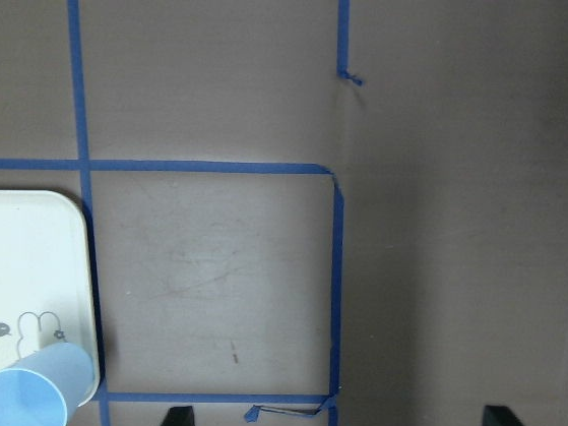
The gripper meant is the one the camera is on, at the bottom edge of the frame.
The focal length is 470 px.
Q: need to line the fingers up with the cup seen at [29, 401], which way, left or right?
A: Left.
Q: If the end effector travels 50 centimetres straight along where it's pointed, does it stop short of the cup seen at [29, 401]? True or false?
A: False.
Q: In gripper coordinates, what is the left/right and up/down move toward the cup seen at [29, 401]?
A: Left 28.0 centimetres, down 12.4 centimetres.
